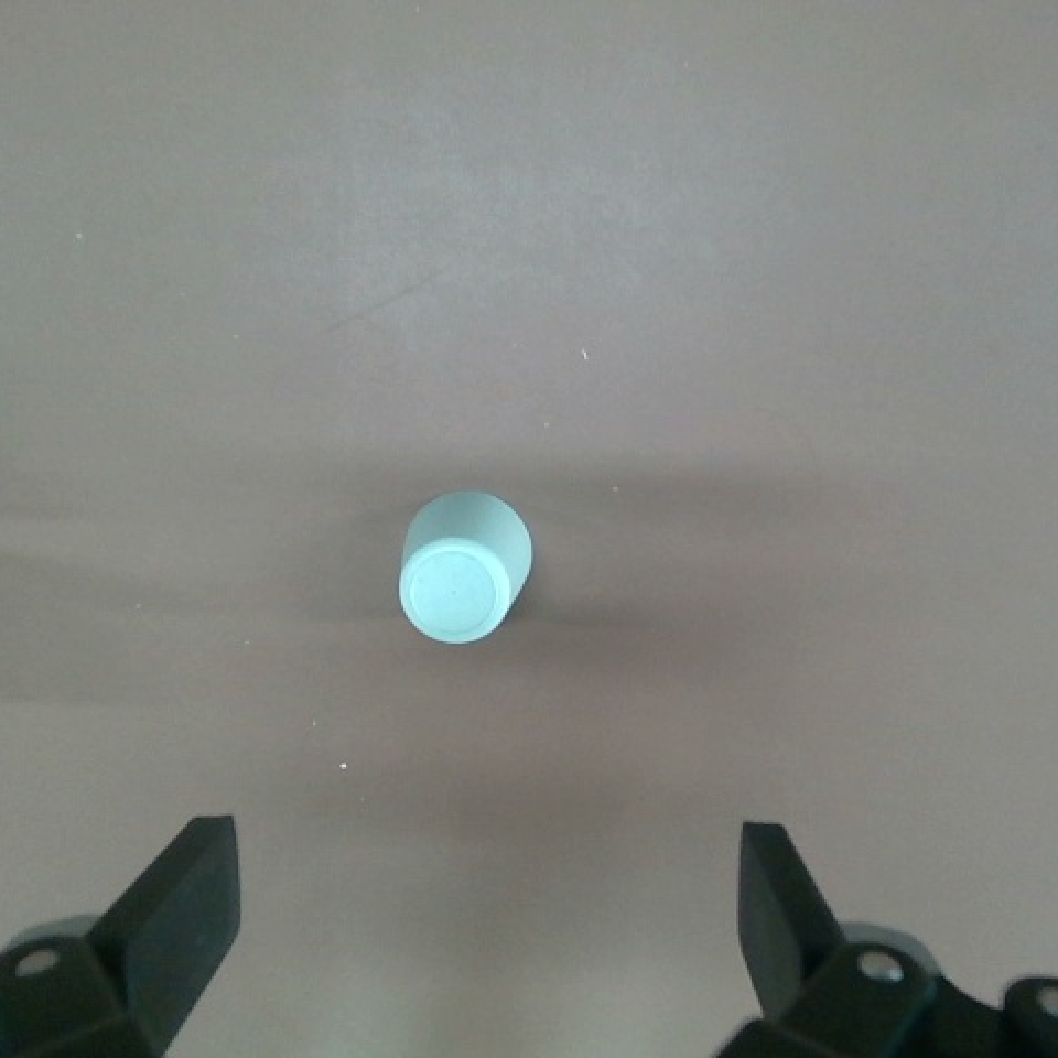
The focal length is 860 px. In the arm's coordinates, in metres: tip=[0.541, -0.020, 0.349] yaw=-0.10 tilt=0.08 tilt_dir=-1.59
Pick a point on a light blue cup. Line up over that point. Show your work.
Light blue cup: pixel (468, 552)
Where the gripper would land: (526, 514)
Error right in the picture ≈ -0.028 m
Error up in the picture ≈ -0.004 m
Picture right, in the arm's axes = (cos(yaw), sin(yaw)) = (cos(-0.10), sin(-0.10)) = (0.995, -0.100)
Picture up, in the arm's axes = (-sin(yaw), cos(yaw)) = (0.100, 0.995)
Move = error right × picture right + error up × picture up = -0.028 × (0.995, -0.100) + (-0.004) × (0.100, 0.995) = (-0.028, -0.001) m
Goal = tip + move = (0.541, -0.020) + (-0.028, -0.001) = (0.513, -0.021) m
Distance to move = √((-0.028)² + (-0.001)²) = 0.028 m
Already lined up (within 0.02 m)? 0.028 ≥ 0.02, so no
